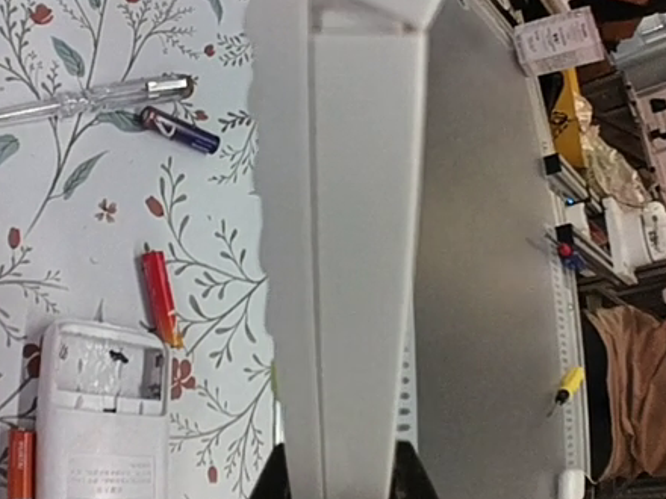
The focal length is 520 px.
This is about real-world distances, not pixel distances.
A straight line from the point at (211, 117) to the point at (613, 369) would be 34.5 inches long.
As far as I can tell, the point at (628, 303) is 39.0 inches from the camera.
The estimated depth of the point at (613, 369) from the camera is 33.3 inches.
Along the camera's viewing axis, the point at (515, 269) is 20.9 inches out.
